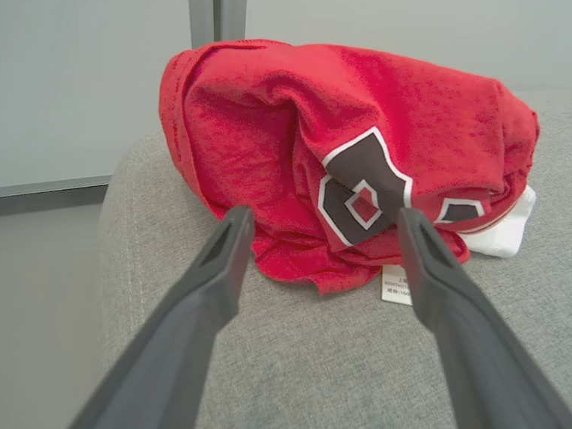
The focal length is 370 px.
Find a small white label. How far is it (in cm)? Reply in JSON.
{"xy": [394, 284], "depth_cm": 19.7}
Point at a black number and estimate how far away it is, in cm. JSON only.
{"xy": [366, 182], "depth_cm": 15.0}
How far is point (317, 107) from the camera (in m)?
0.155
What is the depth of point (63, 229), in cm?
57.7
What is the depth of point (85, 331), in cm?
46.5
